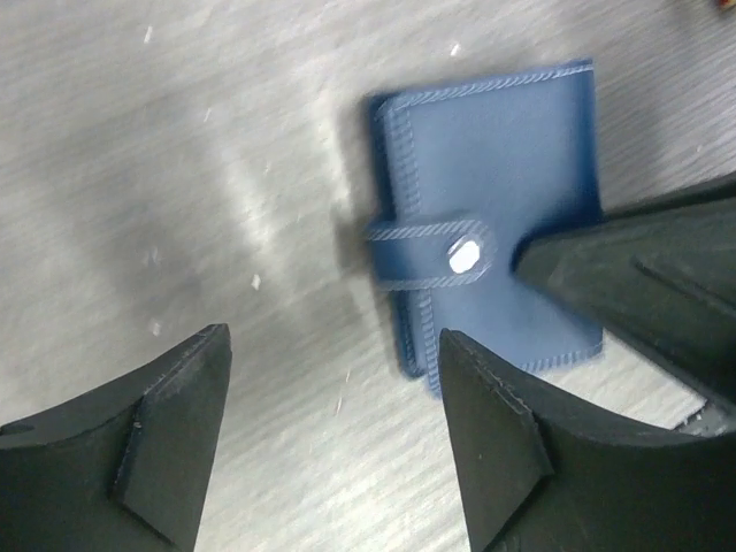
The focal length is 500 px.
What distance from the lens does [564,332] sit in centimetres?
19.1

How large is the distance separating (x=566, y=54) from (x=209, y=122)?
0.135 m

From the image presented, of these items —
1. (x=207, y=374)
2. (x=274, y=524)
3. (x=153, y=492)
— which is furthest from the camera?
(x=274, y=524)

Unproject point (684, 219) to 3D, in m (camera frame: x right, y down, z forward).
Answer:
(0.090, -0.016, 0.146)

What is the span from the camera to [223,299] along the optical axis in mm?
159

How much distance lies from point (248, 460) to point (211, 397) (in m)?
0.059

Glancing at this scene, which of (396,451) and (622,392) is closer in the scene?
(396,451)

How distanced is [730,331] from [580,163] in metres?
0.070

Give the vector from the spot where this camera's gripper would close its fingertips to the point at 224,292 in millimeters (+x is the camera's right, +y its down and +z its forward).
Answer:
(-35, -13, 10)

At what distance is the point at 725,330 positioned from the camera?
146 mm

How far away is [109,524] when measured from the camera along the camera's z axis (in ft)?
0.234

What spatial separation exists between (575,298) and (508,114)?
0.064 meters

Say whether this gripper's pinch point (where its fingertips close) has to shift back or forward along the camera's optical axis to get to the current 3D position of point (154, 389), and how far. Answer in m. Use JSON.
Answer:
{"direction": "back", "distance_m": 0.056}

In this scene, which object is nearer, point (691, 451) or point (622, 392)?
point (691, 451)

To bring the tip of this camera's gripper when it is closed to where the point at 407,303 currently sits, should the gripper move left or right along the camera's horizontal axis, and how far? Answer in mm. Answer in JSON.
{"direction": "right", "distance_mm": 25}

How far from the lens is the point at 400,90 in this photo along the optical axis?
0.551ft

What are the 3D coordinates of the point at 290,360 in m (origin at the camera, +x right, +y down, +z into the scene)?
(-0.027, 0.030, 0.173)

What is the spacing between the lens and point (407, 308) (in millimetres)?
173

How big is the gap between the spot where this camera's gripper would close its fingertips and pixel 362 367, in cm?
4.0

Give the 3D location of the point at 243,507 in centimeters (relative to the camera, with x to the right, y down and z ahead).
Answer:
(-4.6, 8.4, 17.8)

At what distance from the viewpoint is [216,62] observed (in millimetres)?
144

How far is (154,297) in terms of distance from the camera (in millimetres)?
151

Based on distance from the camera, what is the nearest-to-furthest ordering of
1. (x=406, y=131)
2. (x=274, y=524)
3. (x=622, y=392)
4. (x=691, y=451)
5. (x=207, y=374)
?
(x=691, y=451) → (x=207, y=374) → (x=406, y=131) → (x=274, y=524) → (x=622, y=392)

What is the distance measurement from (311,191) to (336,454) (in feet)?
0.326

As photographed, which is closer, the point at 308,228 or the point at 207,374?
the point at 207,374

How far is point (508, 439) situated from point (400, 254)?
0.251ft

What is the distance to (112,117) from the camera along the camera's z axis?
0.447 ft
